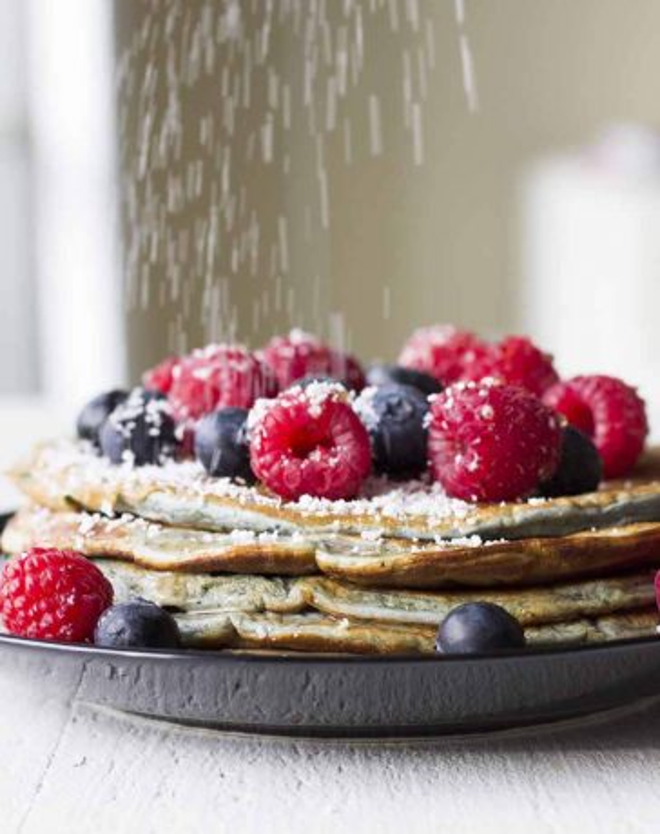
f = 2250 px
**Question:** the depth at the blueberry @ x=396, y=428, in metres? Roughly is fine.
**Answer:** I'd say 0.37 m.

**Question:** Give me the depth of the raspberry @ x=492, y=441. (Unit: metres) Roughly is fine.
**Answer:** Estimated at 0.35 m.

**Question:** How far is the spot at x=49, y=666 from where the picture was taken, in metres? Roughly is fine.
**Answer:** Close to 0.31 m.

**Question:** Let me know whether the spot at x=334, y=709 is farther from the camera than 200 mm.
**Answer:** Yes

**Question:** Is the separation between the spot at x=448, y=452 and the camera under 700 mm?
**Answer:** Yes

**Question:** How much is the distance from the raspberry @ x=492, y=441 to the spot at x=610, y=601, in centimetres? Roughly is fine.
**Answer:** It comes to 3 cm.

